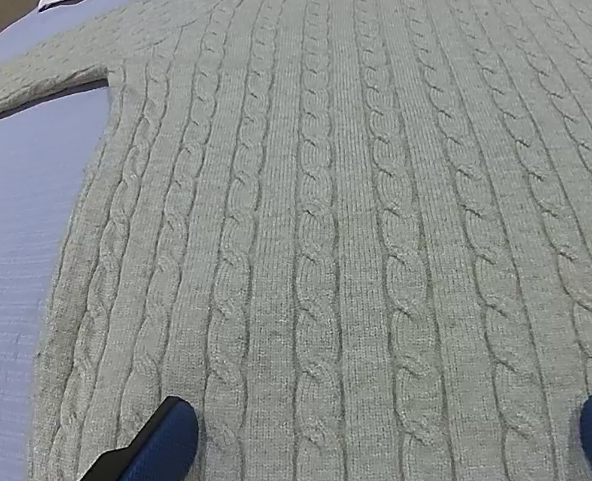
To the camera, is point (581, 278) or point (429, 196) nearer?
point (581, 278)

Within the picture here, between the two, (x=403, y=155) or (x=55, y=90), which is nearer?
(x=403, y=155)

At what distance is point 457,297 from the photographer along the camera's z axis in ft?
0.428

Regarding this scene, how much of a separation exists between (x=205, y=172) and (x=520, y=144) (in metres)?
0.127

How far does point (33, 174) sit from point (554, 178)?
25.1 centimetres

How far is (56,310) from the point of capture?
0.156 metres

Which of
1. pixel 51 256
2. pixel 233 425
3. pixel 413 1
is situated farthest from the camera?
pixel 413 1

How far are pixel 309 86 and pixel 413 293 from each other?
4.84 inches

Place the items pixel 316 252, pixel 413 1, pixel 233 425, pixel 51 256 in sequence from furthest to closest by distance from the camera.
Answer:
pixel 413 1 > pixel 51 256 > pixel 316 252 > pixel 233 425

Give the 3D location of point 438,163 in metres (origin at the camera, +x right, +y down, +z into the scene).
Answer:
(0.052, -0.029, 0.165)

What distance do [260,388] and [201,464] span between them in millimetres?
28

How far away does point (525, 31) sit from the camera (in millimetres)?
218

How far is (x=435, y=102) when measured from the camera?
18.8 centimetres

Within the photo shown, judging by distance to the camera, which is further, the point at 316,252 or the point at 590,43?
the point at 590,43

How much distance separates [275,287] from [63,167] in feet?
0.480

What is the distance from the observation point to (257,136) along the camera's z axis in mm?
194

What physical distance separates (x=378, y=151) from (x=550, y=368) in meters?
0.103

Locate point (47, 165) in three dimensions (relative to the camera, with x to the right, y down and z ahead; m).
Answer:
(-0.137, -0.043, 0.223)

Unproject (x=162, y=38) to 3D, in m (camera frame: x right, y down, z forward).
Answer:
(-0.092, -0.132, 0.274)

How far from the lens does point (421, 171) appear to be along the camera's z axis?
165mm

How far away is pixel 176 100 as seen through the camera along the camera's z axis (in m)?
0.222

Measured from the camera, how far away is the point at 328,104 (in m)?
0.200

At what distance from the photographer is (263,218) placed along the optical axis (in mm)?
164
